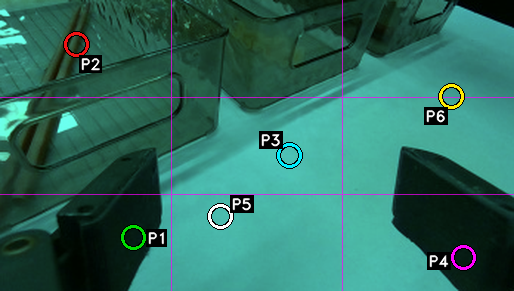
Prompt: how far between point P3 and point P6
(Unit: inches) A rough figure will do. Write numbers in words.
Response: eight inches

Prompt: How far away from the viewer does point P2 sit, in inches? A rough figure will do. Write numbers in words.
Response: eleven inches

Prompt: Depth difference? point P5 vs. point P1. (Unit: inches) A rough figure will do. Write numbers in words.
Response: four inches

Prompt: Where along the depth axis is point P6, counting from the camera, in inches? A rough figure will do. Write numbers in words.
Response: twelve inches

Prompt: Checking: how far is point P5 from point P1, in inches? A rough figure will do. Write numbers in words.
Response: four inches

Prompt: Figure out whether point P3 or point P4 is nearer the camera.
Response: point P4

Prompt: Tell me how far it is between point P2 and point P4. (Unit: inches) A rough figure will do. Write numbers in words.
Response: twelve inches

